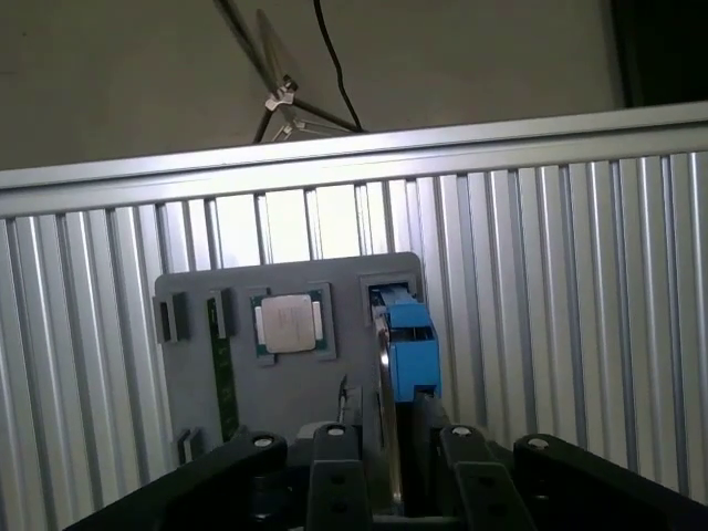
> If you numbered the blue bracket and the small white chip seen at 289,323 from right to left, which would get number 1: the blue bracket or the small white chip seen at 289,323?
The blue bracket.
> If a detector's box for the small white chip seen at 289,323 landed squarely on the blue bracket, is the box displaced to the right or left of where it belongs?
Right.
